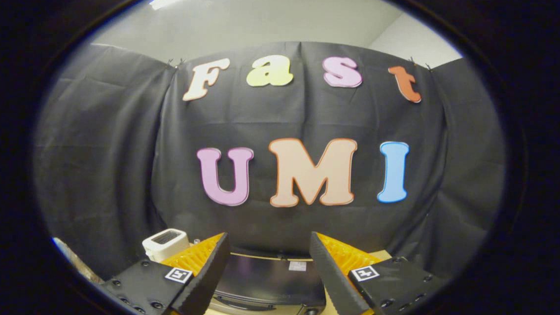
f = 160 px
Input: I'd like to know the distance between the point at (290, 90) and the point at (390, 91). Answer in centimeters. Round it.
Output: Approximately 51cm.
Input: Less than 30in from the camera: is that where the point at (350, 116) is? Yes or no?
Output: Yes.
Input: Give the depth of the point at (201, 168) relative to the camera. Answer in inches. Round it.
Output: Approximately 28in.
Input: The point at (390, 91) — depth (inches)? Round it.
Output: Approximately 24in.
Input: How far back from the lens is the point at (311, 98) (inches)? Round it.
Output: Approximately 26in.
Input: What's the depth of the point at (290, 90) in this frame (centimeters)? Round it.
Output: Approximately 67cm.
